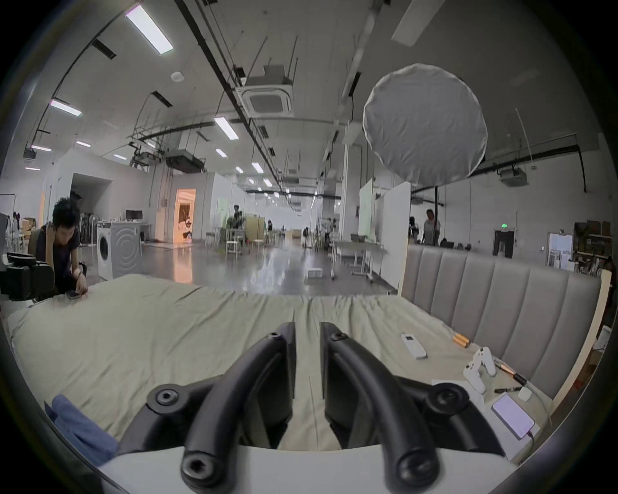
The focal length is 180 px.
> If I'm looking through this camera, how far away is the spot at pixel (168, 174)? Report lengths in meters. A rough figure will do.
The camera is 5.7 metres from the spot at pixel (168, 174).
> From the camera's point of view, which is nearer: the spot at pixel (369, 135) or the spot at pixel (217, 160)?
The nearer one is the spot at pixel (369, 135).
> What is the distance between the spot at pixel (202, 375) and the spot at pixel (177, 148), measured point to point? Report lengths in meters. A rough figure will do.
Roughly 8.0 metres.
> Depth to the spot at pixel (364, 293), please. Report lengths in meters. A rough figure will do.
2.6 metres, roughly.
